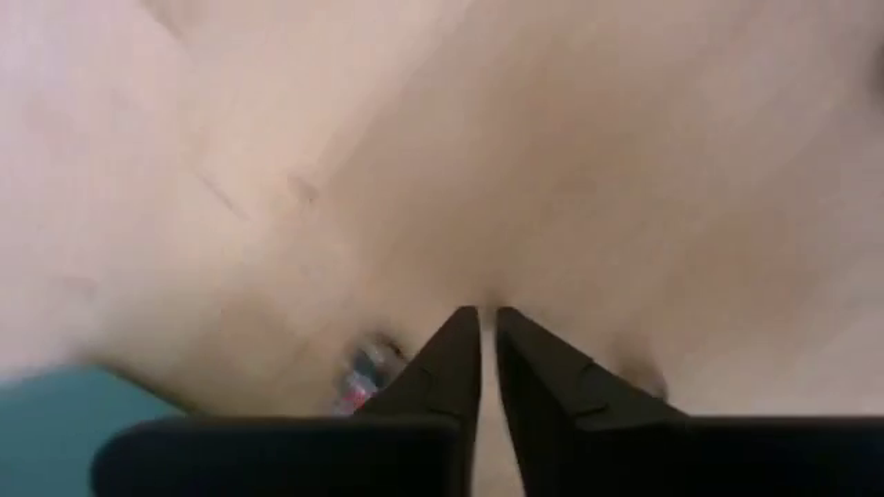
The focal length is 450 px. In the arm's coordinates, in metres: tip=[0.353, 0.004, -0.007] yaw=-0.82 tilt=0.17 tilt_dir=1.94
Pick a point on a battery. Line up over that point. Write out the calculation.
Battery: pixel (369, 376)
Where the gripper would land: (487, 330)
Error right in the image ≈ -0.031 m
Error up in the image ≈ -0.017 m
Image right, in the arm's axes = (cos(yaw), sin(yaw)) = (cos(-0.82), sin(-0.82)) = (0.682, -0.731)
Image up, in the arm's axes = (-sin(yaw), cos(yaw)) = (0.731, 0.682)
Move = error right × image right + error up × image up = -0.031 × (0.682, -0.731) + (-0.017) × (0.731, 0.682) = (-0.034, 0.011) m
Goal = tip + move = (0.353, 0.004) + (-0.034, 0.011) = (0.319, 0.015) m
Distance to move = √((-0.034)² + 0.011²) = 0.036 m
Lined up to begin with (within 0.02 m)? 0.036 ≥ 0.02, so no
